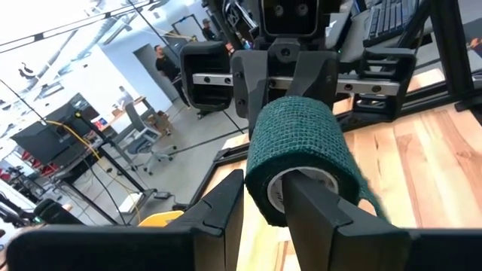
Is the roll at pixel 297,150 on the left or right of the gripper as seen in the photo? Right
